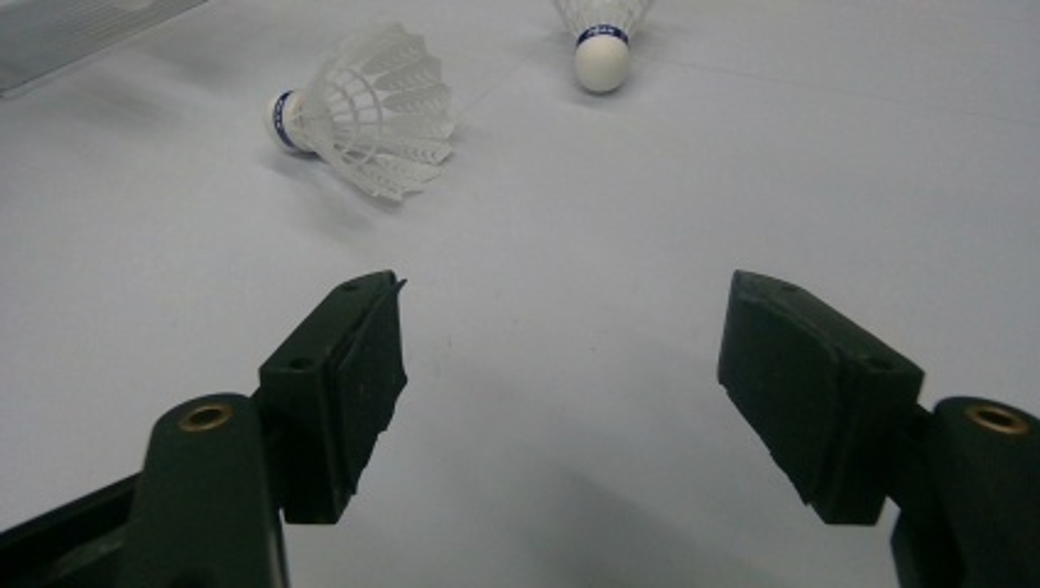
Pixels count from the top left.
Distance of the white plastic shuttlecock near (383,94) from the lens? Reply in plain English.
The camera depth at the white plastic shuttlecock near (383,94) is 20 centimetres.
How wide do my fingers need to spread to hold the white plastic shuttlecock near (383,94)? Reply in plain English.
For the white plastic shuttlecock near (383,94), the width is 6 centimetres.
